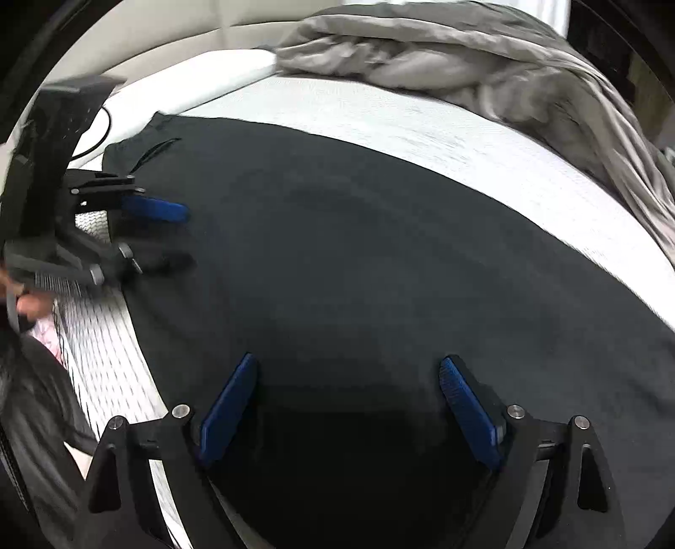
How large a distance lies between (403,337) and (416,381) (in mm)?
24

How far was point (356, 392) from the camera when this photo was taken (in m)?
0.118

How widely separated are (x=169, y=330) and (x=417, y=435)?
151 mm

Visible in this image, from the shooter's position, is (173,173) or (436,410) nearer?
(436,410)

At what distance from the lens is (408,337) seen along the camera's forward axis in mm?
132

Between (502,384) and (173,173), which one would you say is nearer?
(502,384)

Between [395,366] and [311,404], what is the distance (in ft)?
0.148

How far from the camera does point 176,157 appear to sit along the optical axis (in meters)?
0.235

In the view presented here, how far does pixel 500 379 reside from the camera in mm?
117

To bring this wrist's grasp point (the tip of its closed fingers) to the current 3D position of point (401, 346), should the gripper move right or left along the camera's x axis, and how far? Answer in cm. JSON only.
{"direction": "right", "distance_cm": 2.9}

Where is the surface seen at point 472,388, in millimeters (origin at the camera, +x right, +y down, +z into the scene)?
(50, 39, 87)

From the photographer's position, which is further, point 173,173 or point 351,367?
point 173,173

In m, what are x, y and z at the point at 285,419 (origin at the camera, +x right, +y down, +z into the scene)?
(-0.028, 0.063, 0.110)

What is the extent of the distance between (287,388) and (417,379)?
2.52 inches

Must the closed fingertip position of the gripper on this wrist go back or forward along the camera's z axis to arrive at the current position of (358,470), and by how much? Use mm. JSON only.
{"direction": "back", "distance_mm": 32}

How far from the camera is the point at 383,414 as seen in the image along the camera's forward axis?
4.40 inches

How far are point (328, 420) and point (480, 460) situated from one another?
7.1 centimetres

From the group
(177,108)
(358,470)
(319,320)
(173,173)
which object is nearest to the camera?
(358,470)

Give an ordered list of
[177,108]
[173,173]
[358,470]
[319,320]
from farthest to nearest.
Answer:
1. [177,108]
2. [173,173]
3. [319,320]
4. [358,470]

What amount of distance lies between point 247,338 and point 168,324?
57mm

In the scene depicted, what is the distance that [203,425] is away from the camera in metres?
0.064

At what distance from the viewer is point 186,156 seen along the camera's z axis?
0.232 meters

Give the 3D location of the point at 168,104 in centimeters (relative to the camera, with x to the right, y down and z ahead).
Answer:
(-40.2, -42.0, 37.9)

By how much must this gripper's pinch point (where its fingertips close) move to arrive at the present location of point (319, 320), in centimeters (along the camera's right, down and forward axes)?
(-1.4, -1.9, 0.8)

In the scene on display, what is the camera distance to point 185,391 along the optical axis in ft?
0.375

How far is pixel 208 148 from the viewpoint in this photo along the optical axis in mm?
236

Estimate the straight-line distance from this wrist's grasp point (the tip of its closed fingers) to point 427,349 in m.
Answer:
0.043
